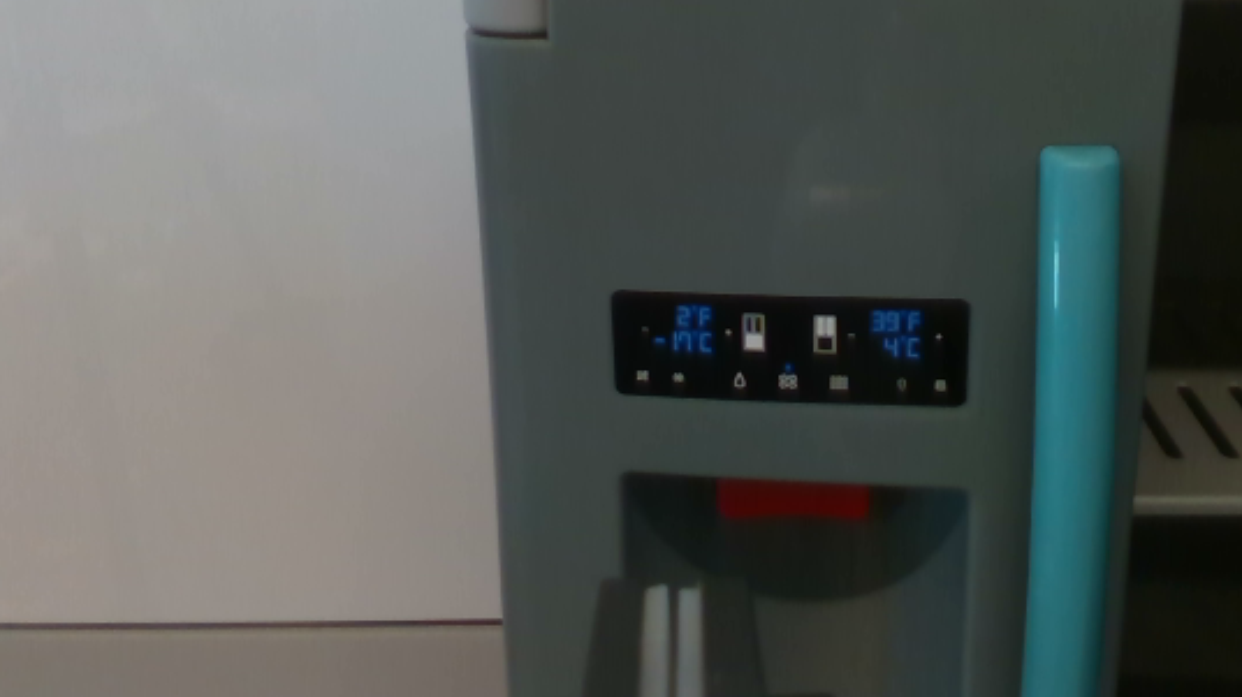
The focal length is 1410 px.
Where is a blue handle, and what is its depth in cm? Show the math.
Location: (1069, 499)
Edge pixels: (1034, 437), (1113, 440)
Size in pixels = √((1113 - 1034)² + (440 - 437)²) = 79 px
True size ≈ 1.9 cm
Depth = focal length × true size / size in pixels = 1410 × 1.9 / 79 = 33.9 cm
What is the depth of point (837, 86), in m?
0.34
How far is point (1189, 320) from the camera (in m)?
0.54
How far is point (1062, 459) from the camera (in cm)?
34.5
